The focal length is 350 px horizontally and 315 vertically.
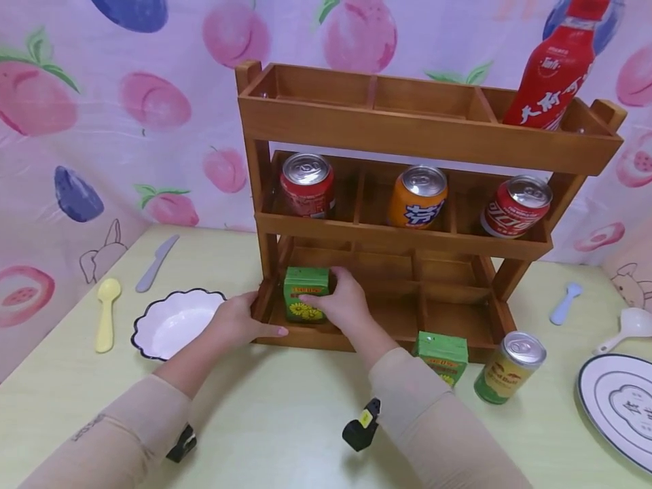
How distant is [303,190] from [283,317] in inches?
11.29

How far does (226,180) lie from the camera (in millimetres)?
695

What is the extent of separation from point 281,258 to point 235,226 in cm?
18.9

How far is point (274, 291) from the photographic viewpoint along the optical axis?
24.07 inches

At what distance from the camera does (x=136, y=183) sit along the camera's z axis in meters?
0.707

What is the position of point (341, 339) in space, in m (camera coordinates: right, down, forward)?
(0.023, 0.153, 0.509)

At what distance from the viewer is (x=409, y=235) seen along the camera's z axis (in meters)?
0.449

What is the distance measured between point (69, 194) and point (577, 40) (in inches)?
26.79

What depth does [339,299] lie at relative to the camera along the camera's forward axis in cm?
47.6

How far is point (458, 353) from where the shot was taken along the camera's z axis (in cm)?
43.4

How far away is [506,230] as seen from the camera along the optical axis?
0.424 meters

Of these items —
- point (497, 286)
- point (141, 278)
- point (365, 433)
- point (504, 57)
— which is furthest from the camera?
point (141, 278)

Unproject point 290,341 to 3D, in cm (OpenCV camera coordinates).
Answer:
(-5.3, 16.2, 53.6)

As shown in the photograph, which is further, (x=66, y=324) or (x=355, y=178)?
(x=66, y=324)

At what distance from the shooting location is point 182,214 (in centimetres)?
78.1

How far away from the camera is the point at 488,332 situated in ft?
1.859

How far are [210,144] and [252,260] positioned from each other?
25.9 cm

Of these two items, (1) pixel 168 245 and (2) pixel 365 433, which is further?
(1) pixel 168 245

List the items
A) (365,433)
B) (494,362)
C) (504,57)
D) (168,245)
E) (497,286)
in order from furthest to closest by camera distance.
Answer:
(168,245), (497,286), (504,57), (494,362), (365,433)

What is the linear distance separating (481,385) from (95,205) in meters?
0.688

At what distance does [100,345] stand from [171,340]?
0.304 ft

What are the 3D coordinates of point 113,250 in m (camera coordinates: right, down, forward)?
(-0.392, 0.012, 0.701)

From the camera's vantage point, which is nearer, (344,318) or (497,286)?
(344,318)
